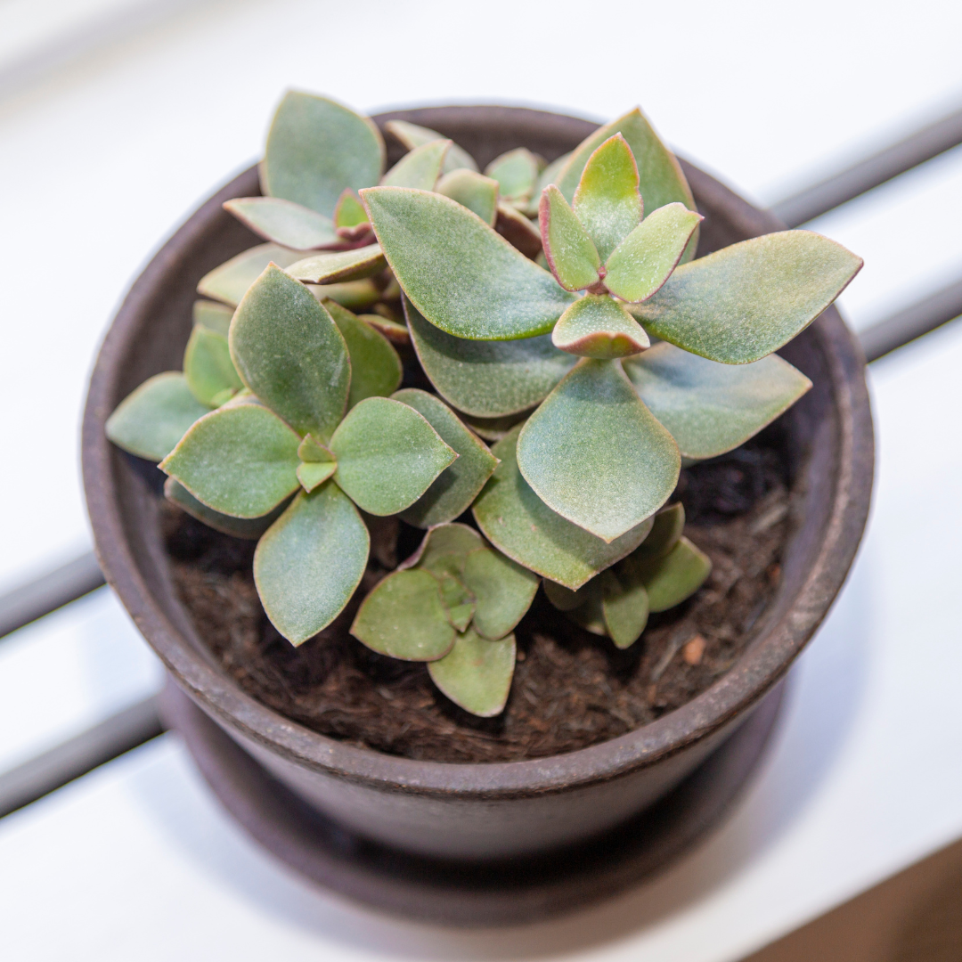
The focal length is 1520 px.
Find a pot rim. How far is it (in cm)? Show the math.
Location: (476, 777)
Opposite edges: (94, 528), (839, 586)
Size in pixels = √((839 − 94)² + (586 − 528)²) = 747 px
True size ≈ 10.5 cm
Distance = focal length × true size ÷ size in pixels = 1520 × 10.5 ÷ 747 = 21.4 cm
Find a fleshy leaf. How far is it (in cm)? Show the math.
Location: (749, 295)
Opposite edges: (648, 329), (859, 257)
Size in pixels = √((859 − 648)² + (329 − 257)²) = 223 px
True size ≈ 2.9 cm
Distance = focal length × true size ÷ size in pixels = 1520 × 2.9 ÷ 223 = 19.8 cm
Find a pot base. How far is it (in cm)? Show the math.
Location: (450, 877)
Opposite edges: (224, 805), (714, 825)
Size in pixels = √((714 − 224)² + (825 − 805)²) = 490 px
True size ≈ 8.8 cm
Distance = focal length × true size ÷ size in pixels = 1520 × 8.8 ÷ 490 = 27.3 cm
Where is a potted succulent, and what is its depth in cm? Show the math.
Location: (477, 450)
Opposite edges: (108, 560), (846, 340)
Size in pixels = √((846 − 108)² + (560 − 340)²) = 770 px
True size ≈ 10.6 cm
Distance = focal length × true size ÷ size in pixels = 1520 × 10.6 ÷ 770 = 20.9 cm
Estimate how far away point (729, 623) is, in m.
0.24
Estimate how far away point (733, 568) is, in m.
0.25
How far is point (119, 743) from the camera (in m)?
0.30
